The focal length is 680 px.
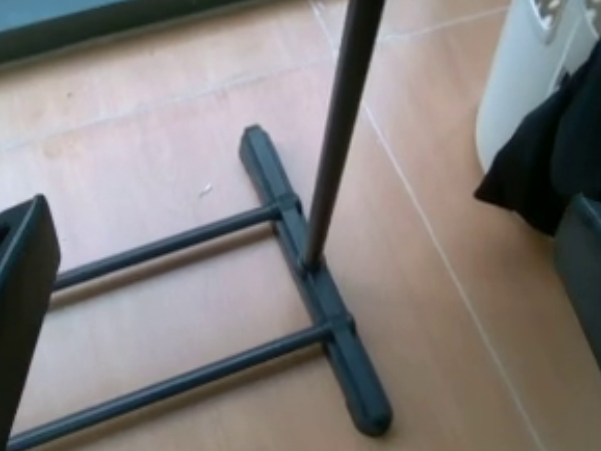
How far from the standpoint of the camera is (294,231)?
2.650 feet

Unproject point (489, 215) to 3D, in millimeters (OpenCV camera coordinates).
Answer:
(232, -13, 863)

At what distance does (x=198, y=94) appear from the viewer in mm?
892

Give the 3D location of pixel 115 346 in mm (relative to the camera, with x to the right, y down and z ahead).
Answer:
(-209, 134, 745)

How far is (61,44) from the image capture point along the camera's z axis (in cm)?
90.6

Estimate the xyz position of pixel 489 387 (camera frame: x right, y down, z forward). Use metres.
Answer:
(0.209, 0.182, 0.769)

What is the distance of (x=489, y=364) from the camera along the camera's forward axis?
78.1 cm

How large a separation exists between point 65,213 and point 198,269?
0.17 m

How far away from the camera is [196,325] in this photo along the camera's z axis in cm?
76.3

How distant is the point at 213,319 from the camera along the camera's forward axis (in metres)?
0.77

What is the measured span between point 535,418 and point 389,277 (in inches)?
8.80

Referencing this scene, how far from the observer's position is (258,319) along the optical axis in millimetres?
773

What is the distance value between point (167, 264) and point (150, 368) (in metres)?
0.12

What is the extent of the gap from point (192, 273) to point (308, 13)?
41.4cm

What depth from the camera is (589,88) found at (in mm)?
571

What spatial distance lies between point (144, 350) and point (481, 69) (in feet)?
1.95

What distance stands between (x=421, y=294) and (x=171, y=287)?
0.29m

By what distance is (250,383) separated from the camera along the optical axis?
74.2 centimetres
